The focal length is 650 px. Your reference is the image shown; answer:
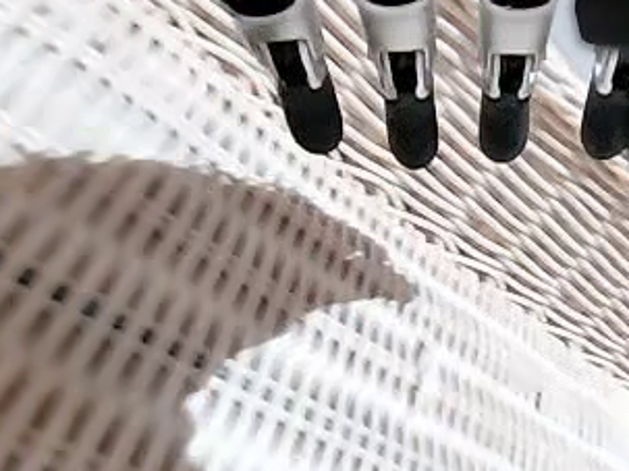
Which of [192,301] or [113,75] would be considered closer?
[192,301]

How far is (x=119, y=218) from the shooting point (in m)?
0.158

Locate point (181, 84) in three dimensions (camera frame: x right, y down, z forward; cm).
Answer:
(-3.5, -4.0, 19.3)

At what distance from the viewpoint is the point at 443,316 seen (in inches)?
8.36

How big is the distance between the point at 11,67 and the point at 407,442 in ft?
0.425

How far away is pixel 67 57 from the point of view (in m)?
0.174

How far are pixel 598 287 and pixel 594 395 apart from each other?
45 mm

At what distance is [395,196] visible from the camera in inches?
8.97

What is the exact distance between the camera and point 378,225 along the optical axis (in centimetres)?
21.8

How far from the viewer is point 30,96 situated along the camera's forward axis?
0.161 m

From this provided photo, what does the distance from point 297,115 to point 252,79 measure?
75 millimetres

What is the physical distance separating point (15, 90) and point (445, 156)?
124 millimetres

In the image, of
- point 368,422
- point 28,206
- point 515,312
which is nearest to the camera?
point 28,206

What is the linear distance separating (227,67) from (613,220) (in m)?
0.144

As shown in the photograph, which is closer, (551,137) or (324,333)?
(324,333)

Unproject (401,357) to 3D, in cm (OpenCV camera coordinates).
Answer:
(2.6, 3.6, 18.9)

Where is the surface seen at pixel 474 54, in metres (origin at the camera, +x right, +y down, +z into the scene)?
(0.050, -0.055, 0.205)

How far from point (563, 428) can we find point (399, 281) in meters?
0.085

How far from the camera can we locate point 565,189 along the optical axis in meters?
0.227

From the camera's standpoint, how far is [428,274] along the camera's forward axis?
8.66 inches

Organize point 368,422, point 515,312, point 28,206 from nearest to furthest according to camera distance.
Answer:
point 28,206 → point 368,422 → point 515,312

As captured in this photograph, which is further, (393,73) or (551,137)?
(551,137)

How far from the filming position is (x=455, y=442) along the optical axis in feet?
0.602
